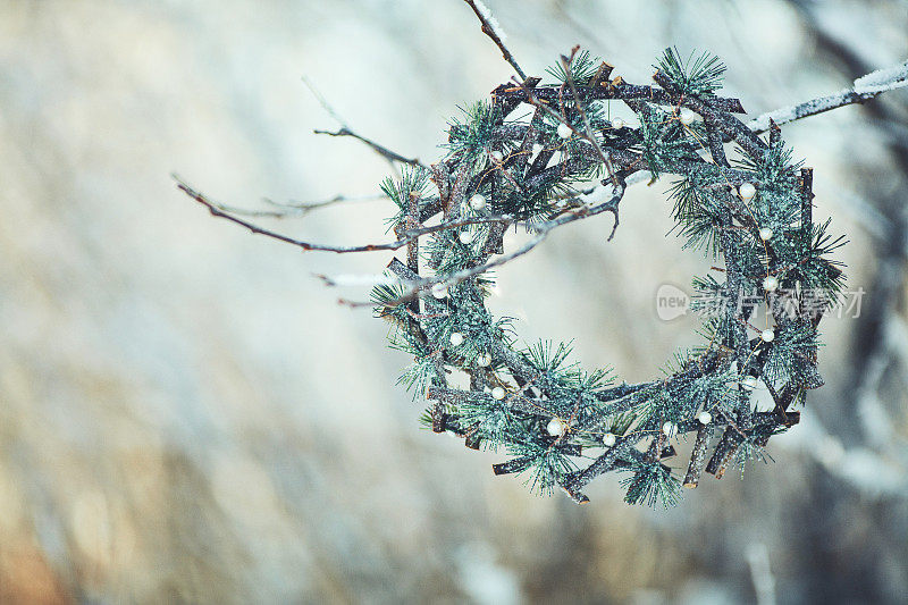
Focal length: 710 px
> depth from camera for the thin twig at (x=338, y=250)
41.2 centimetres
